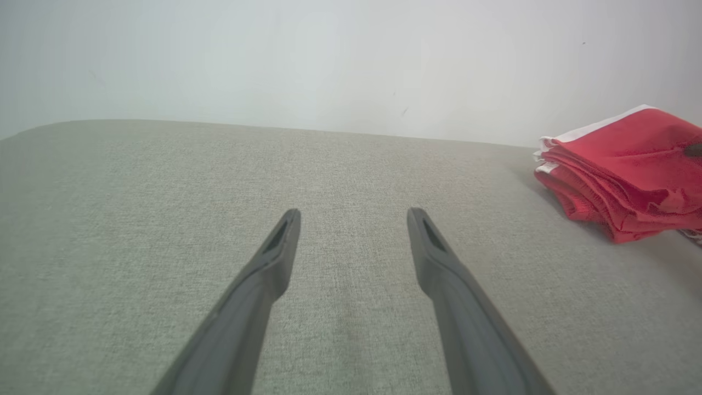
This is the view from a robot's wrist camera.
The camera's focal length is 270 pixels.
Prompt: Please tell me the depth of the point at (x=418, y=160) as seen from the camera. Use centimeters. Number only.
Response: 35.9

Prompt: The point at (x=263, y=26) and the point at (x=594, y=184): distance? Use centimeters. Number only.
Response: 55.5

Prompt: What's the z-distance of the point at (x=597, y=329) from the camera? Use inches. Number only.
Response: 7.5

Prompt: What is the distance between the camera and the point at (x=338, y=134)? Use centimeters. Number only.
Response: 41.2

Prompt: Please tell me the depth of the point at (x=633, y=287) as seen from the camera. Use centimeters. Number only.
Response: 22.6

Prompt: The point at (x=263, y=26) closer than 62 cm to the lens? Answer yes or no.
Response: yes

